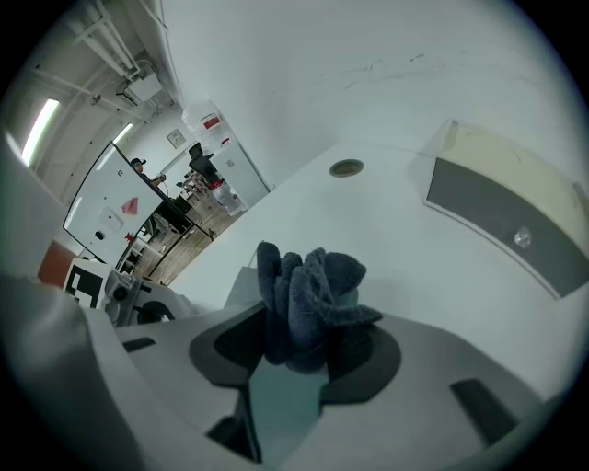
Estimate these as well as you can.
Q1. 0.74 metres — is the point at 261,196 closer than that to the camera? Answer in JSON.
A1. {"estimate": false}

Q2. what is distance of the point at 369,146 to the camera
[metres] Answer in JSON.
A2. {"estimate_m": 0.27}

